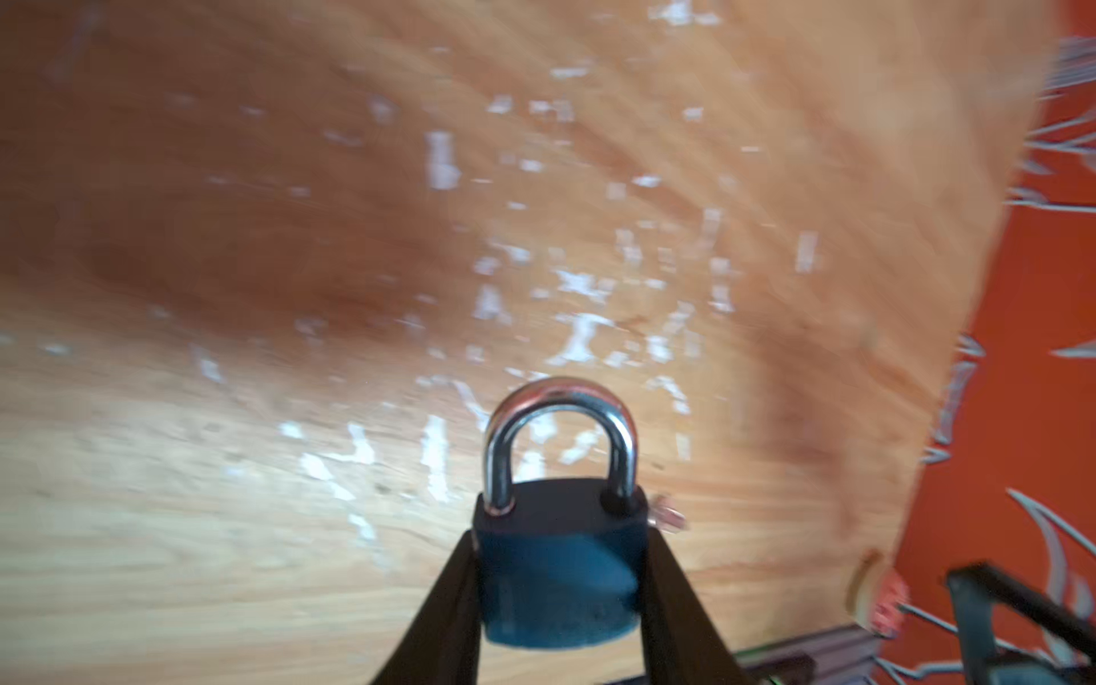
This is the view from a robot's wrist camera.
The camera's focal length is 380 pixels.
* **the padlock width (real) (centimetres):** 3.7
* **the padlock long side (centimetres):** 5.4
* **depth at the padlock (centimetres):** 7.7
